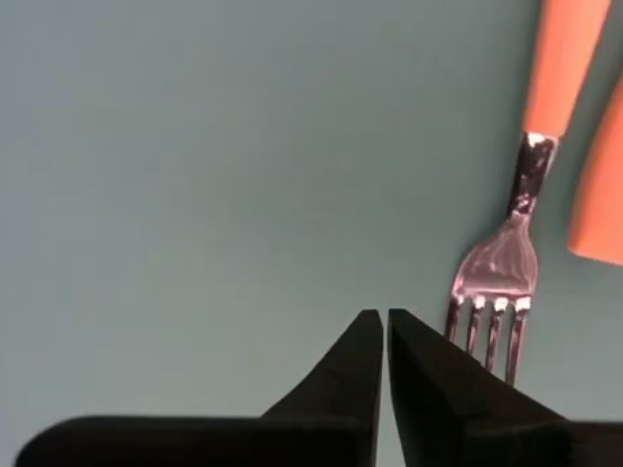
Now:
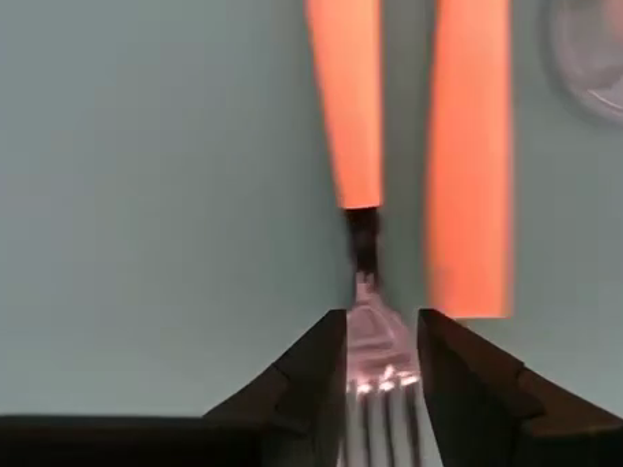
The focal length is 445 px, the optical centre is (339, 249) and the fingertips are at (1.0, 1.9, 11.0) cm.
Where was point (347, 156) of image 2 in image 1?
[545, 89]
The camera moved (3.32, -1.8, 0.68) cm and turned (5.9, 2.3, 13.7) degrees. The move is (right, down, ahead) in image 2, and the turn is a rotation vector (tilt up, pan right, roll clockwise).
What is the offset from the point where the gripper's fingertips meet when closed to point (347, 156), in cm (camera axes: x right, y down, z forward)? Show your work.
In image 1: (545, 89)
Lens distortion: small
Without the rotation = (545, 89) rotated by (-5.9, -2.3, -13.7) degrees = (481, 101)
Shift in x = 481 − 347 = 134 px
Pixels from centre = 481 − 339 = 142 px
Depth = (focal length × move right − pixels from centre × move ahead) / shift = (445 × 3.32 − 142 × 0.68) / 134 = (1477.4 − 96.56) / 134 = 1380.84 / 134 = 10.3 cm
Right of the camera = (x − centre x) × depth / focal length = (347 − 339) × 10.3 / 445 = 0.2 cm
Down from the camera = (y − centre y) × depth / focal length = (156 − 249) × 10.3 / 445 = -2.2 cm
Offset = (right, down, depth) − fingertips = (0.2, -2.2, 10.3) − (1.0, 1.9, 11.0) = (-0.8, -4.1, -0.7) cm
If I closed now, would that point be between the fingertips? no
